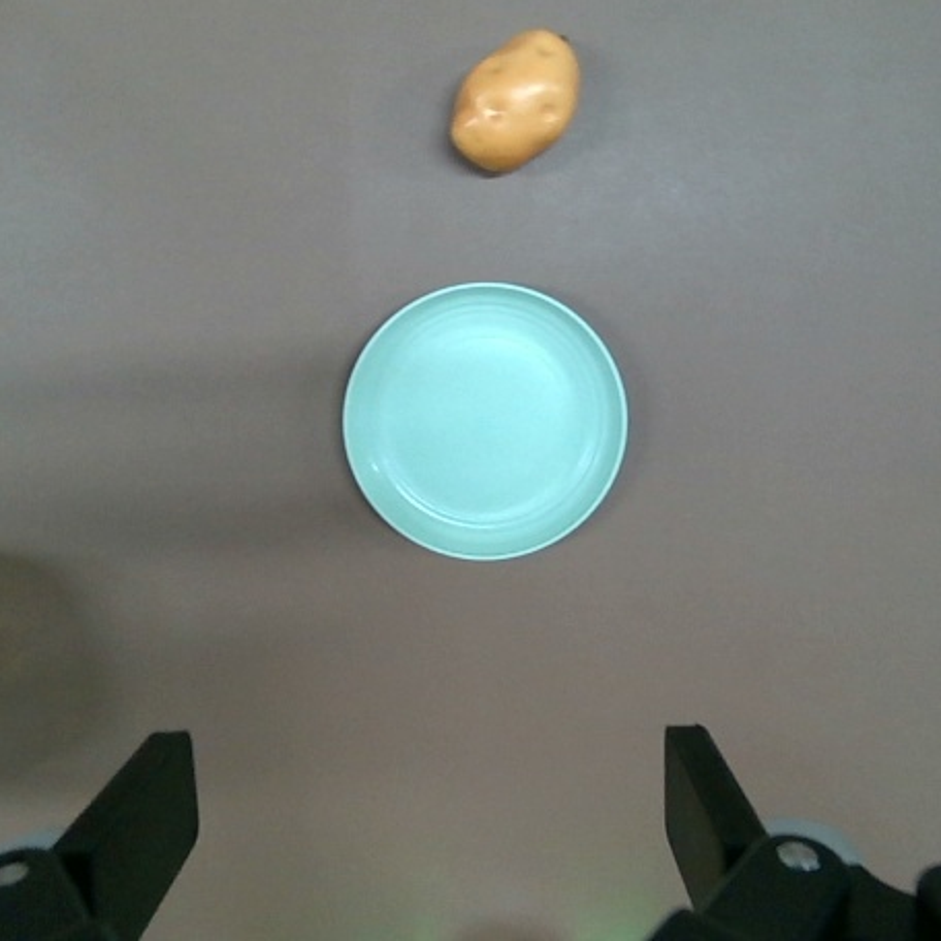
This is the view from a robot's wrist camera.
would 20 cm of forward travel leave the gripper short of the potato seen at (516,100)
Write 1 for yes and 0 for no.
1
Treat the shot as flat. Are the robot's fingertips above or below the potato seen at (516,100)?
below
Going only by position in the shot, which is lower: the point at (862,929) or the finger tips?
the point at (862,929)
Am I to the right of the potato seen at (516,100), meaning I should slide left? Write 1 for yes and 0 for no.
0
